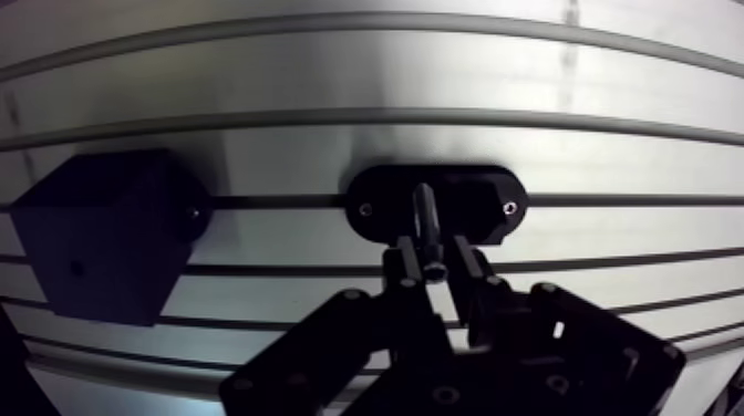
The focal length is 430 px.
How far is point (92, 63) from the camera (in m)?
0.20
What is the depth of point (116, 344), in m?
0.31
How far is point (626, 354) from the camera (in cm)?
9.6
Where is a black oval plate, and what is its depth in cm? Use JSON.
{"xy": [488, 205], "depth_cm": 22.8}
